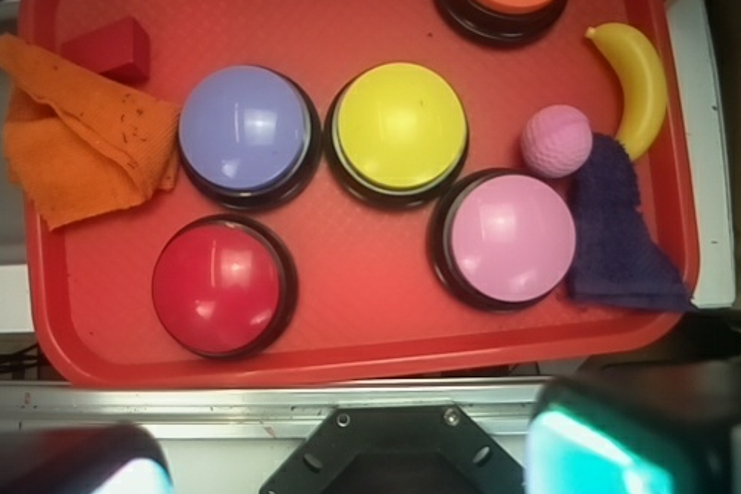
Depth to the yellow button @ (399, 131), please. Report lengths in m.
Roughly 0.265 m
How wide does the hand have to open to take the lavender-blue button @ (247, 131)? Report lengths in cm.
Roughly 7.4 cm
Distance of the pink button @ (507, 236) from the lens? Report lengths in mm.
Roughly 269 mm
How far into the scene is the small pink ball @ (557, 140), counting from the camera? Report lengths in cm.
Roughly 27.3 cm
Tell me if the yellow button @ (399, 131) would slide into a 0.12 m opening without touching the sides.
Yes
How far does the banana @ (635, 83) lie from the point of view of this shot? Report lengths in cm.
Roughly 29.3 cm
